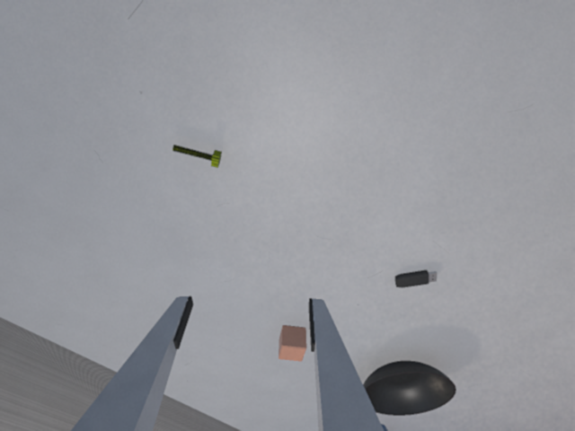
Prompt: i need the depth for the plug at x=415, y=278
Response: 34.0cm

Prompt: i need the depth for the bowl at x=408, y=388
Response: 48.8cm

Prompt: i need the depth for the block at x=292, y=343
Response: 38.7cm

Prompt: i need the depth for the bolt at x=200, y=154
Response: 25.6cm

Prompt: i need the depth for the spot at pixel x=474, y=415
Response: 55.7cm

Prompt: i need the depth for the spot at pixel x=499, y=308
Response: 38.0cm

